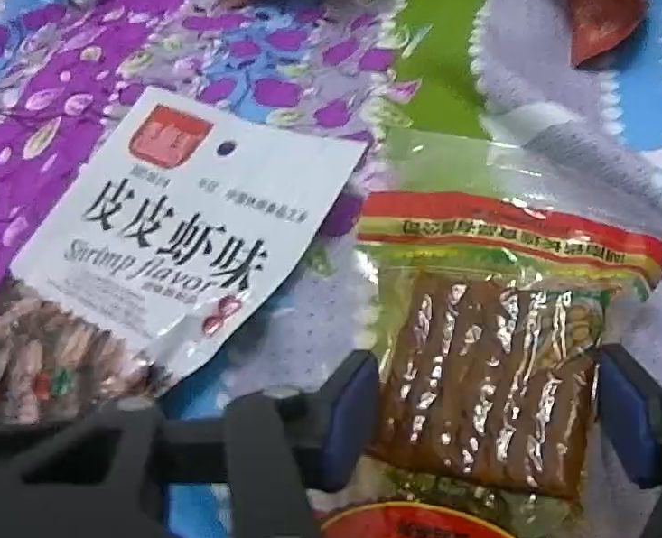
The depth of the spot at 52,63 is 0.364 meters.
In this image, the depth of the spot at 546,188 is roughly 0.226 meters.
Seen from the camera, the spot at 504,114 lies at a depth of 0.245 meters.
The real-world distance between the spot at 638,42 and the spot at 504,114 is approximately 0.081 meters.
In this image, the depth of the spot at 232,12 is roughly 0.377 meters.
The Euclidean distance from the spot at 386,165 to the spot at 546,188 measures 0.060 meters.
